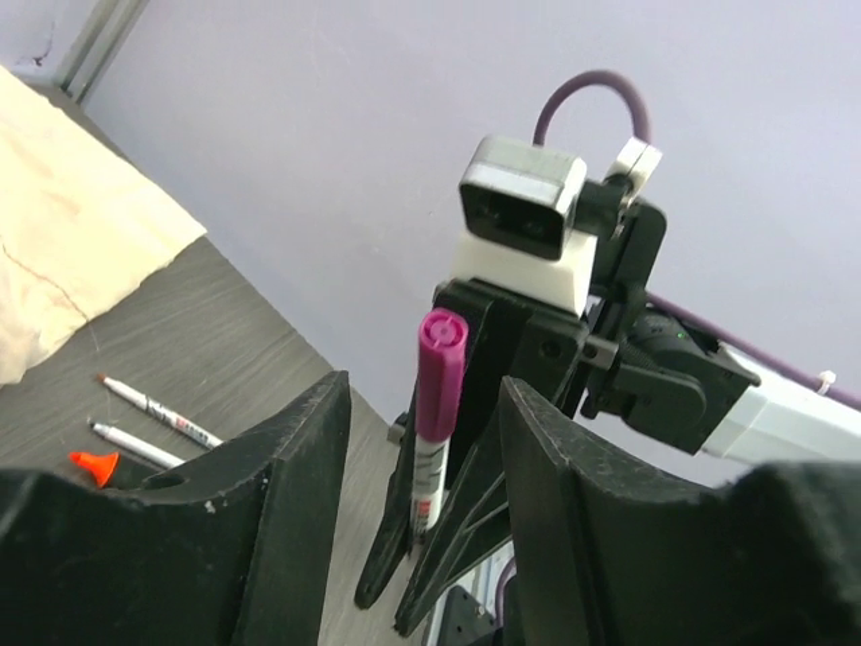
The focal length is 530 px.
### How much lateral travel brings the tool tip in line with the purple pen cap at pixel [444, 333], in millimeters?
Right 6 millimeters.

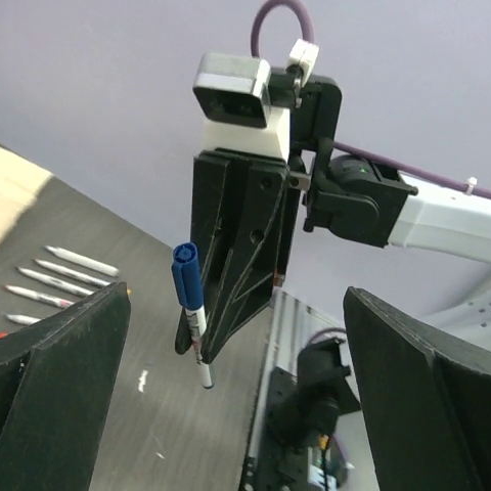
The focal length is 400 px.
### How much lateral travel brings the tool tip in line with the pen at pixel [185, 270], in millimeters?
Left 24 millimeters.

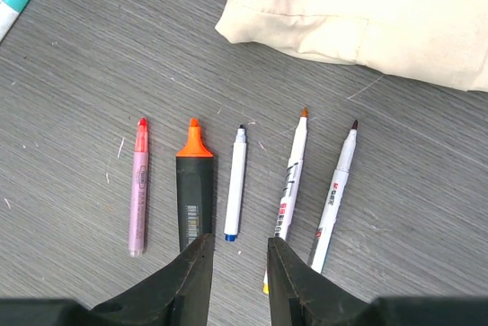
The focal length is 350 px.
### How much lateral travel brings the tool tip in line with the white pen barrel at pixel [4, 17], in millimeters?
Left 184 millimeters.

